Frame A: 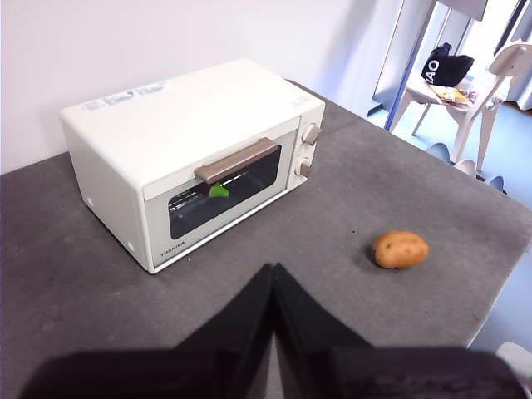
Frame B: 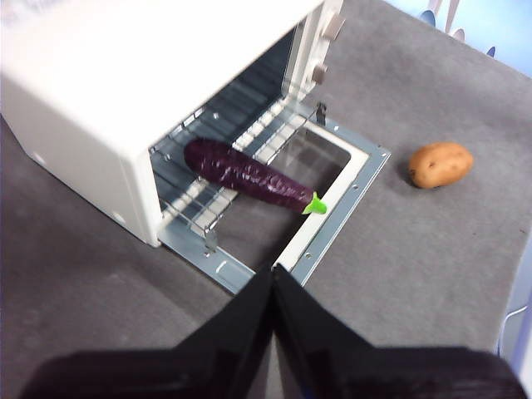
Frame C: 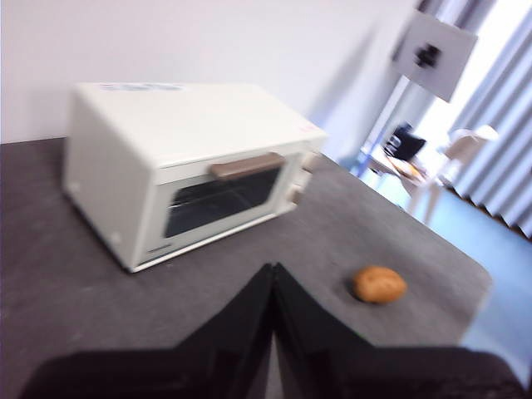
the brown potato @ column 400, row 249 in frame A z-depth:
62 cm.
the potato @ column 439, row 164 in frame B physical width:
6 cm.
